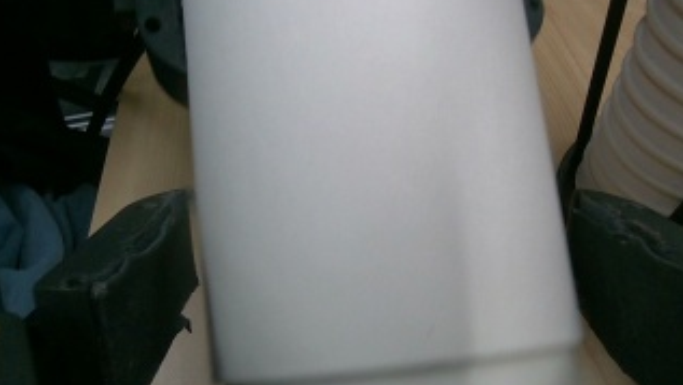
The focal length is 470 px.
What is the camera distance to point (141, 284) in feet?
0.23

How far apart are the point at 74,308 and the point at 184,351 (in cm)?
18.6

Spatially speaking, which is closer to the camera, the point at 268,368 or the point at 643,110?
the point at 268,368

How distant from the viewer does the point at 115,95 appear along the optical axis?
1.123 feet

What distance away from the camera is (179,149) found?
32.1cm

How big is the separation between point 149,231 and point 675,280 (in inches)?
3.16

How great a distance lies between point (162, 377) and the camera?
225 mm

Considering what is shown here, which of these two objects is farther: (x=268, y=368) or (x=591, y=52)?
(x=591, y=52)

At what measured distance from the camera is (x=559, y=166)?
270mm

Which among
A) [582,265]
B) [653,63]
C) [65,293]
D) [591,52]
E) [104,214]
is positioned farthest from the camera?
[591,52]

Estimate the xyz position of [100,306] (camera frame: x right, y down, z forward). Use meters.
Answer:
(-0.032, 0.015, 0.062)

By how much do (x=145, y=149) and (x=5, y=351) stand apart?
0.29 m

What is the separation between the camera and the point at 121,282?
0.07 metres

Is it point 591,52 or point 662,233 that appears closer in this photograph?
point 662,233

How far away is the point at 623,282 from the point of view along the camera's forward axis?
0.246 feet

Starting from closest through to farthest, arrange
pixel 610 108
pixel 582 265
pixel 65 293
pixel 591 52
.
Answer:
pixel 65 293, pixel 582 265, pixel 610 108, pixel 591 52

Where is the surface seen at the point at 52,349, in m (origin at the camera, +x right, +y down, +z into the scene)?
(-0.039, 0.022, 0.064)

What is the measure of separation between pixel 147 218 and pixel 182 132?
266 mm

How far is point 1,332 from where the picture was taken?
6.1cm

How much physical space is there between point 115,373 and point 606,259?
0.258 ft

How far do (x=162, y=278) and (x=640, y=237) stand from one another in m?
0.08

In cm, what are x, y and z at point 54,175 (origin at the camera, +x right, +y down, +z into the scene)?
(-19.4, -1.2, 31.5)

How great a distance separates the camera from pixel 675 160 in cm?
18.5
